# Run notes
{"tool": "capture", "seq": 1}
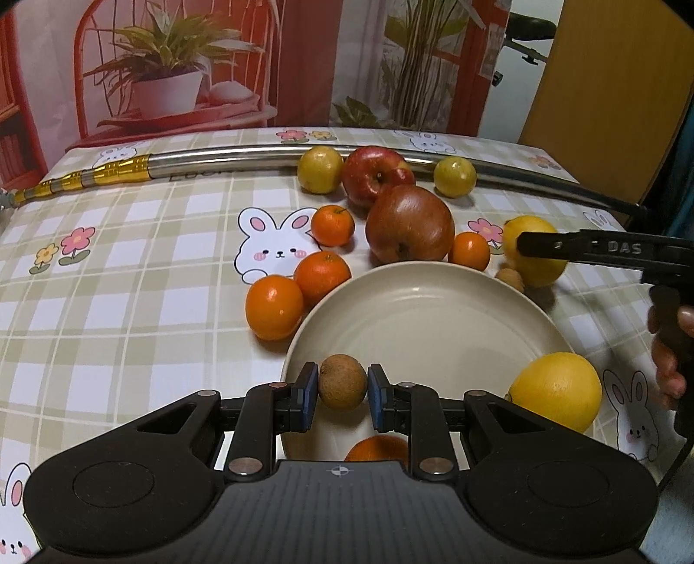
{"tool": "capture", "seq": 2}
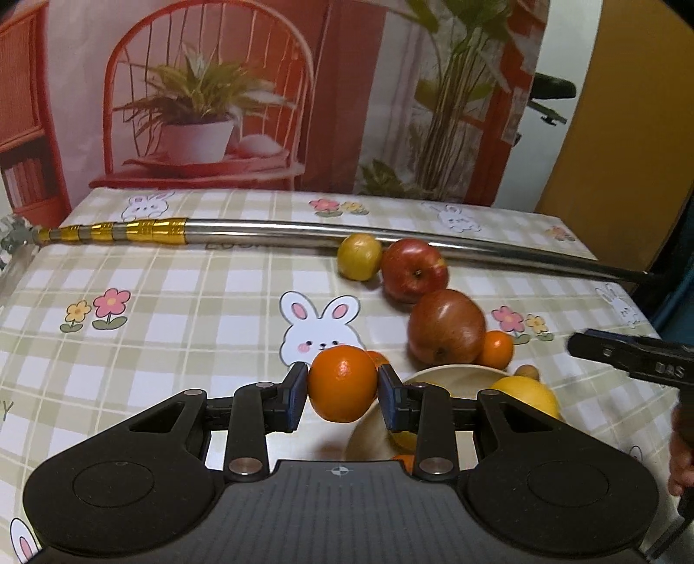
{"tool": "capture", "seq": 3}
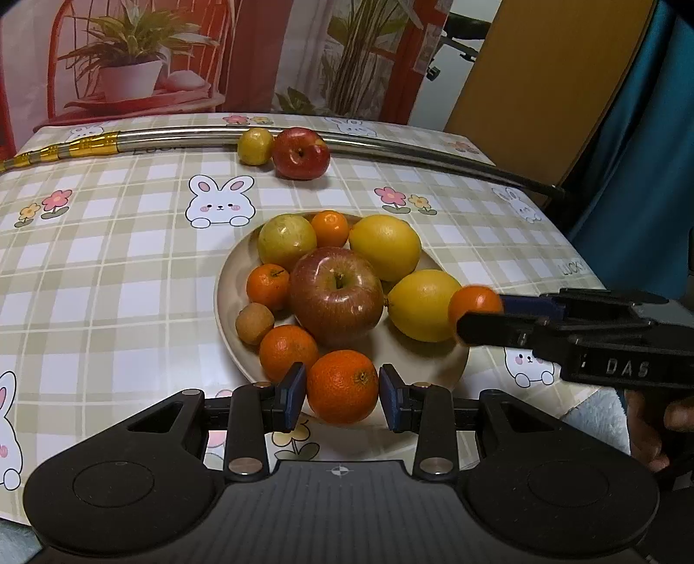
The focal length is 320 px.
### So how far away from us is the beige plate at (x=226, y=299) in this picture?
It's 0.216 m away.

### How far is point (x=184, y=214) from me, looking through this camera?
Somewhere near 0.285 m.

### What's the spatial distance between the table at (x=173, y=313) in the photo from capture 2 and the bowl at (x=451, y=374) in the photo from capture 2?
About 0.241 m, straight-line.

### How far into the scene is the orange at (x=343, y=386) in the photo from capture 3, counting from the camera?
That's 0.124 m.

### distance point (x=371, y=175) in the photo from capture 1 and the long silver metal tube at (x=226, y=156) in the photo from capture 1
Somewhere around 0.161 m.

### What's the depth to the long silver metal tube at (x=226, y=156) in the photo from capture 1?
Its depth is about 0.308 m.

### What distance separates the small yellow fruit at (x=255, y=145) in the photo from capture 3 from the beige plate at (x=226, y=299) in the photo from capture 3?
That's roughly 0.212 m.

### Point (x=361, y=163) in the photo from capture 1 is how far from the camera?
Estimated at 0.261 m.

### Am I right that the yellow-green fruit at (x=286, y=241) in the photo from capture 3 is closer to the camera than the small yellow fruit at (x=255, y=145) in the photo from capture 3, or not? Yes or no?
yes

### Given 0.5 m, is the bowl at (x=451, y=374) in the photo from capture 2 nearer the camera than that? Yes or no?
yes

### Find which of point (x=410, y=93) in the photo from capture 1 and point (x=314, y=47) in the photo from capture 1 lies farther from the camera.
Point (x=410, y=93) in the photo from capture 1 is farther.

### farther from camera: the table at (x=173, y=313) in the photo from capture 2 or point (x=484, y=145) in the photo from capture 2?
Point (x=484, y=145) in the photo from capture 2 sits farther back.

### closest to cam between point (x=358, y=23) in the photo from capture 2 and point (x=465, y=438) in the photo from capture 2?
Point (x=465, y=438) in the photo from capture 2 is nearer.

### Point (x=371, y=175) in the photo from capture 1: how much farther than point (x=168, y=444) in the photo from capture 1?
Around 0.202 m, I think.

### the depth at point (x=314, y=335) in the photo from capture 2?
Estimated at 0.271 m.

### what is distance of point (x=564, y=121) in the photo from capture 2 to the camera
It's about 0.717 m away.

